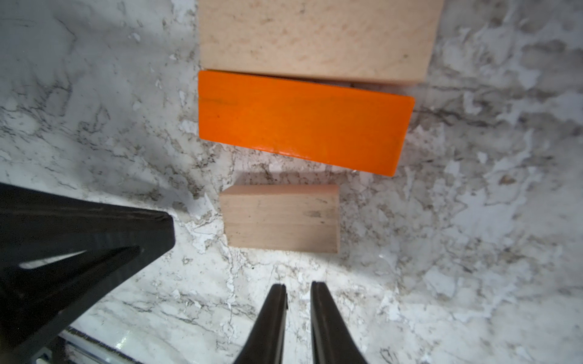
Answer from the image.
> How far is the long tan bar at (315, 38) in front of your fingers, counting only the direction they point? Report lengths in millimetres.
26 millimetres
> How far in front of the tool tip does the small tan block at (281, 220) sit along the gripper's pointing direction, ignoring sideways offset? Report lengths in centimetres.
1.6 centimetres
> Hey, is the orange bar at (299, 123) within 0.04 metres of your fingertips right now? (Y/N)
N
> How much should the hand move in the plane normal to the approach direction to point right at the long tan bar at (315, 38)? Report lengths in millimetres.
right by 7 millimetres; up by 98 millimetres
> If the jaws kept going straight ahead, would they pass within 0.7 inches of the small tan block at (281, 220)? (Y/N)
N
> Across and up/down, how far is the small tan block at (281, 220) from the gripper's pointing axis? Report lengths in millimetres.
left by 6 millimetres; up by 29 millimetres
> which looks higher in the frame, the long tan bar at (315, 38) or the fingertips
the long tan bar at (315, 38)
